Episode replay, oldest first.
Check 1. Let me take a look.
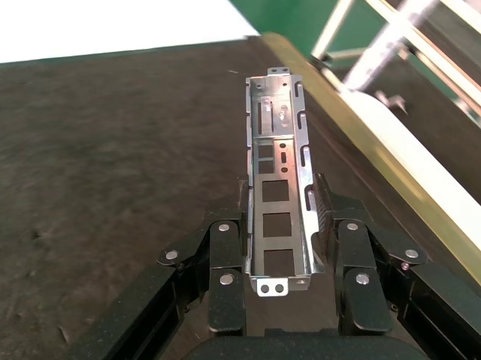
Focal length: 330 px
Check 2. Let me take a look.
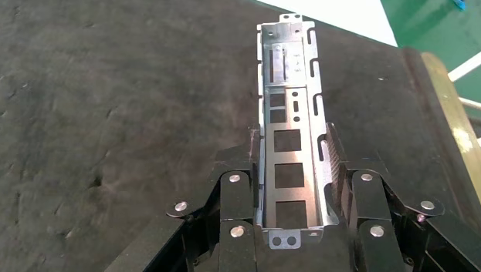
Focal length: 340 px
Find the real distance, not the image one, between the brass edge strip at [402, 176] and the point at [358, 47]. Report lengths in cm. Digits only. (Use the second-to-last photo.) 96.1
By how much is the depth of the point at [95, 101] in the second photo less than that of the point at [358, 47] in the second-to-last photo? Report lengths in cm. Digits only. 97.7
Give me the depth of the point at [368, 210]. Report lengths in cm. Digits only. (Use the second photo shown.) 9.9
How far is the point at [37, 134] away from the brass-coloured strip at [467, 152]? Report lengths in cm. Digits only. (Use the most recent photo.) 35.5
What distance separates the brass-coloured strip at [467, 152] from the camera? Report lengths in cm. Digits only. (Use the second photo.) 31.4
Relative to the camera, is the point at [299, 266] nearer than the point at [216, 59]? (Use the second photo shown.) yes
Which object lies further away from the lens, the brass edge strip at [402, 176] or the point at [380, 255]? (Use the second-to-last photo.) brass edge strip at [402, 176]
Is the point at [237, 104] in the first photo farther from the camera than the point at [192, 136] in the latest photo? yes
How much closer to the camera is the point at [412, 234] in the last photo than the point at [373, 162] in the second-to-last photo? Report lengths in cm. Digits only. 26.6
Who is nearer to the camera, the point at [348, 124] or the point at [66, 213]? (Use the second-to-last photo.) point at [66, 213]
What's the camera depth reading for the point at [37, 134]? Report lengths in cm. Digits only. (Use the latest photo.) 16.8
